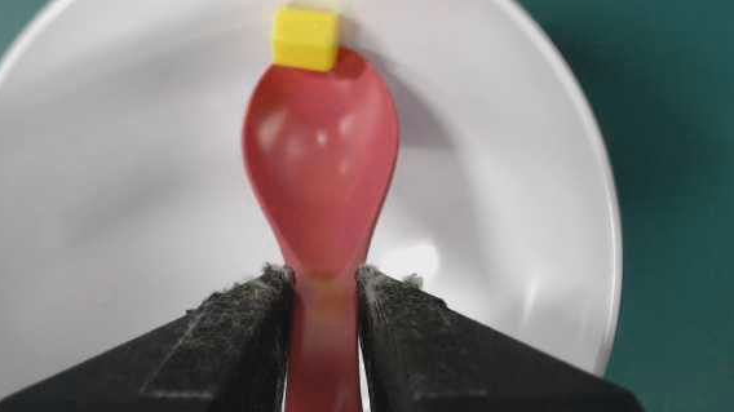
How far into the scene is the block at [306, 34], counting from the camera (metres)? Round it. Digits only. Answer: 0.19
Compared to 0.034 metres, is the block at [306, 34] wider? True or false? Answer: false
